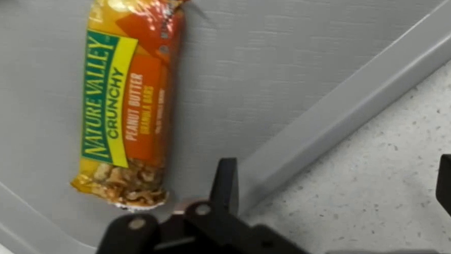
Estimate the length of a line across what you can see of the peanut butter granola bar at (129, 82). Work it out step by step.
Actual span ≈ 4.2 cm
Opposite edges: (83, 77), (174, 88)
Span in pixels = √((174 − 83)² + (88 − 77)²) = 92 px
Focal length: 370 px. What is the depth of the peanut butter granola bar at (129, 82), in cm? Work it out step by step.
Distance = focal length × actual span / span in pixels = 370 × 4.2 / 92 = 16.9 cm
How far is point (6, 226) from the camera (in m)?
0.22
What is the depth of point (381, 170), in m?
0.23
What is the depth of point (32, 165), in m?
0.22
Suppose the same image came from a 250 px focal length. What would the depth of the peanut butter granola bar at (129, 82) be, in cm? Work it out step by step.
Distance = focal length × actual span / span in pixels = 250 × 4.2 / 92 = 11.4 cm
